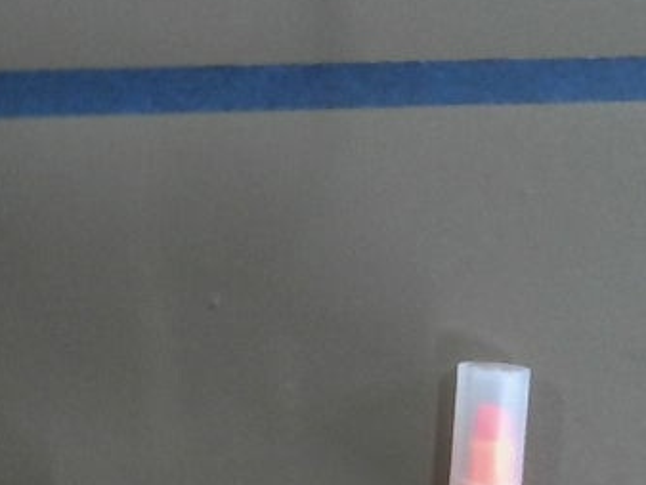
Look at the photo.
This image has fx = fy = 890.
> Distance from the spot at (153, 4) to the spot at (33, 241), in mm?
about 56 mm
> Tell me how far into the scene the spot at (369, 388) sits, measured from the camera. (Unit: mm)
about 194 mm
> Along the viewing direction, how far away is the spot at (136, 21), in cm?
about 19.3 cm
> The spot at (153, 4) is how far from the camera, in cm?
about 19.3 cm
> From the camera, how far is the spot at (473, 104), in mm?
about 194 mm
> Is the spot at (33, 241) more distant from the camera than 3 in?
yes
